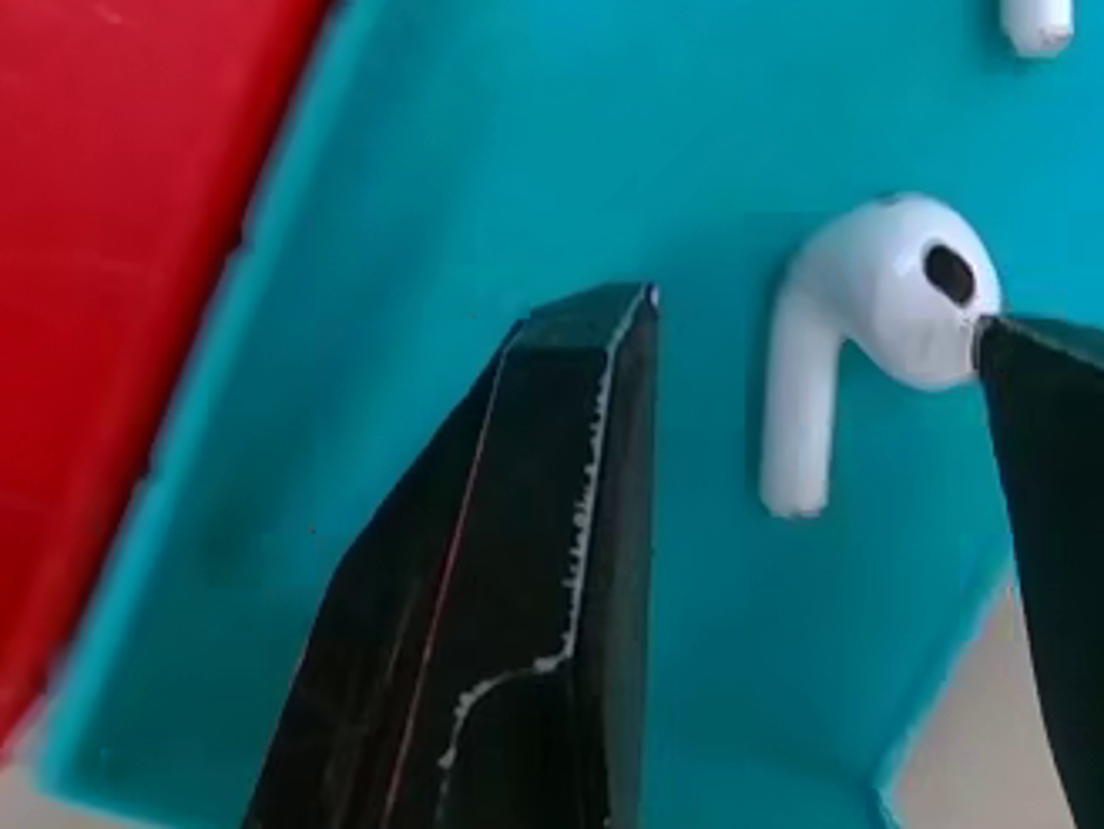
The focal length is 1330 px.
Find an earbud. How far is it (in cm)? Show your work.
Position in the image: (897, 280)
Edge pixels: (767, 418), (973, 231)
Span in the image = √((973 - 767)² + (418 - 231)²) = 278 px
True span ≈ 2.4 cm
Depth = focal length × true span / span in the image = 1330 × 2.4 / 278 = 11.5 cm
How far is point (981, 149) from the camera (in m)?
0.12
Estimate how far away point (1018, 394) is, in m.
0.09
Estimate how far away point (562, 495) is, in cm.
6.9
